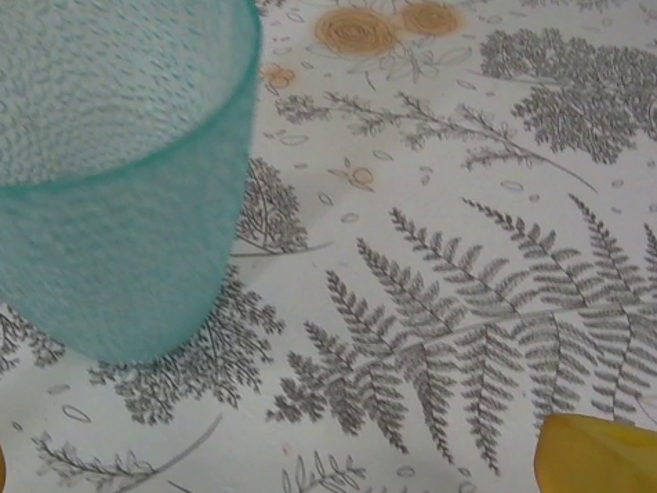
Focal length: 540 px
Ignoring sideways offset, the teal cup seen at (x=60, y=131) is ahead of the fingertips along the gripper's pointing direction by 8.1 centimetres.
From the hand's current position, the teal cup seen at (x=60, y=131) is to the left.
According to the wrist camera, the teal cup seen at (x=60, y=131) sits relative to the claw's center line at 3.6 centimetres up.
